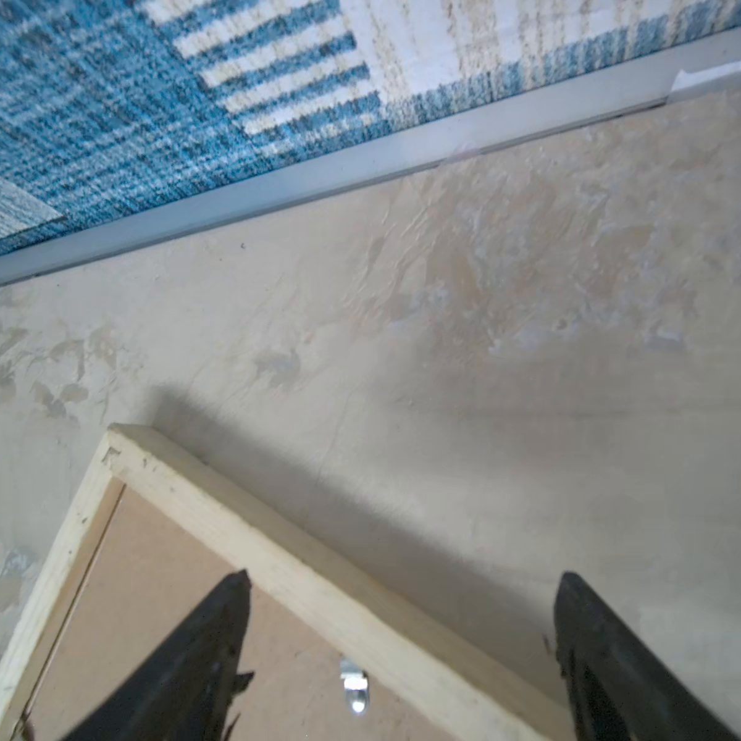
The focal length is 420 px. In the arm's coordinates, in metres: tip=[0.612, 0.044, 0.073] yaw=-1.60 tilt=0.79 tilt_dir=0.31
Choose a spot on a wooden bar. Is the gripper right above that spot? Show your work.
Wooden bar: at (328, 591)
Spot straight below the gripper: (444, 566)
Error right in the picture ≈ -0.033 m
Error up in the picture ≈ -0.006 m
Picture right, in the arm's axes = (cos(yaw), sin(yaw)) = (cos(-1.60), sin(-1.60)) = (-0.029, -1.000)
Picture up, in the arm's axes = (-sin(yaw), cos(yaw)) = (1.000, -0.029)
Move = error right × picture right + error up × picture up = -0.033 × (-0.029, -1.000) + (-0.006) × (1.000, -0.029) = (-0.005, 0.033) m
Goal = tip + move = (0.612, 0.044) + (-0.005, 0.033) = (0.607, 0.077) m
Length of the move = √((-0.005)² + 0.033²) = 0.033 m
Lined up (within 0.02 m)? 0.033 ≥ 0.02, so no
